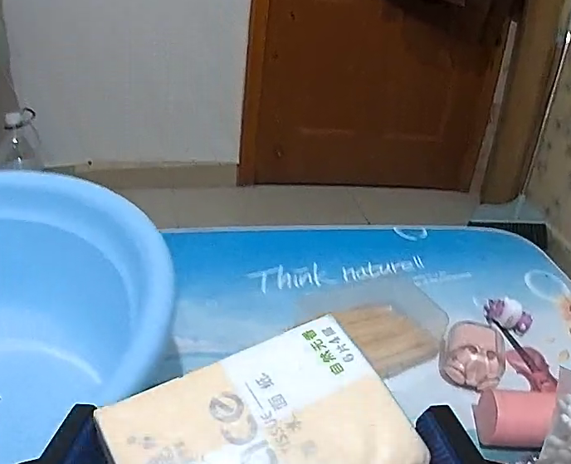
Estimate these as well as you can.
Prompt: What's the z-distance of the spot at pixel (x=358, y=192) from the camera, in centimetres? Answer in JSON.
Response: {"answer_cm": 175.7}

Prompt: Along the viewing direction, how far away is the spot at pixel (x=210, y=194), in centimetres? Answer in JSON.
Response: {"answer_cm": 162.5}

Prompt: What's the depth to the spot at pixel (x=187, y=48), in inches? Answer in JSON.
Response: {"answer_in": 55.8}

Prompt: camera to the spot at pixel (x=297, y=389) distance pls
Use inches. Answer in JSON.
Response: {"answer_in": 4.1}

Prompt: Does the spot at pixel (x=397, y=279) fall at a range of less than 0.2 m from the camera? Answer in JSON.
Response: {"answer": false}

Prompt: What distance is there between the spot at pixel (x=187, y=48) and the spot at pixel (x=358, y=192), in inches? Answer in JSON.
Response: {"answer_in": 29.6}

